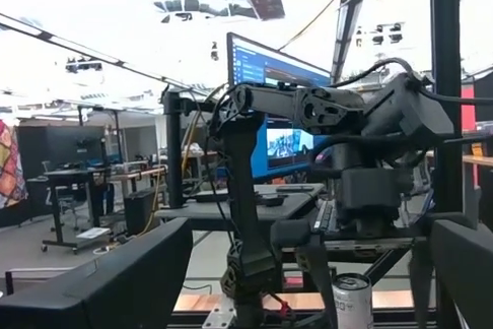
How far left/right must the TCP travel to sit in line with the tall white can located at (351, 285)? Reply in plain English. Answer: Seen from the wrist camera, the tall white can located at (351, 285) is offset from the fingertips by 8.4 centimetres right.
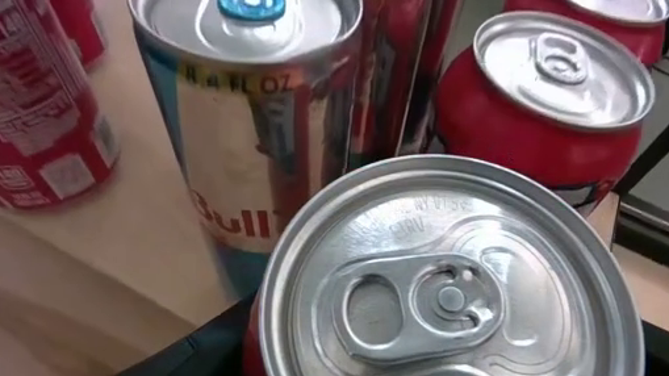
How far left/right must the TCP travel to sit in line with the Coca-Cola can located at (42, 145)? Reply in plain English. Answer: Seen from the wrist camera, the Coca-Cola can located at (42, 145) is offset from the fingertips by 15.5 centimetres left.
